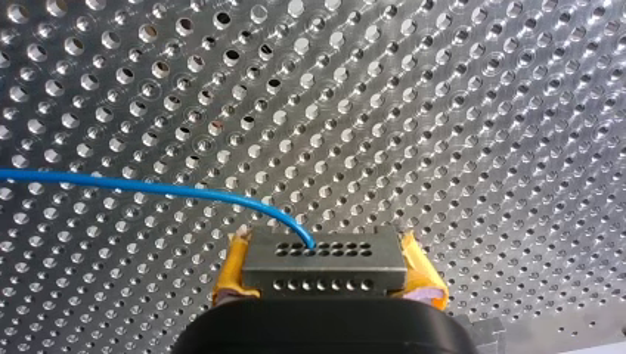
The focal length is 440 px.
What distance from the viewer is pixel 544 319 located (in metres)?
0.406

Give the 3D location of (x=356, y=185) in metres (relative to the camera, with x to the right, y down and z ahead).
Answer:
(0.029, -0.003, 0.308)

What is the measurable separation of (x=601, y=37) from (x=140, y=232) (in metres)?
0.320

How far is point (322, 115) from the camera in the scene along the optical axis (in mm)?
274

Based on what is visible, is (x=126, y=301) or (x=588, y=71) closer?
(x=588, y=71)

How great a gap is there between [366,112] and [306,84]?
0.042 meters

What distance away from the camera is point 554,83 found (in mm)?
277

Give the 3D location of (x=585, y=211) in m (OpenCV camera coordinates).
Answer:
(0.205, 0.017, 0.338)

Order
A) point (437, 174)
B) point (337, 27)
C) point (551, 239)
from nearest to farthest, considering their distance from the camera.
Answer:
point (337, 27) < point (437, 174) < point (551, 239)

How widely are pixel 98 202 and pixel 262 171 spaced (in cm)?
10.9

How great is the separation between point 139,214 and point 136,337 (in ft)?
0.425

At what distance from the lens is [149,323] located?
36.1cm

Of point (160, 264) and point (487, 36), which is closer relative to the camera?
point (487, 36)

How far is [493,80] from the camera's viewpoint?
27.1 centimetres

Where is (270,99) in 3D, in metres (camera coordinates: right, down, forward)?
(-0.026, -0.054, 0.265)

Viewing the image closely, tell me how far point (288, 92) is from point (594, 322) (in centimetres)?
36.7

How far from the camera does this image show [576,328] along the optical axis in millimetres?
418

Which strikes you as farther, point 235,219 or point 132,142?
point 235,219

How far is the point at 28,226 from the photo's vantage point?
0.298 meters

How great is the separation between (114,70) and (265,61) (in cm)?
8.3

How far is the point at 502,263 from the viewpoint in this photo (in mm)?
360

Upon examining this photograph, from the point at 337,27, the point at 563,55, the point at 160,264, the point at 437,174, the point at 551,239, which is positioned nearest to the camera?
the point at 337,27

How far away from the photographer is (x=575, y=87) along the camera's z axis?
280mm
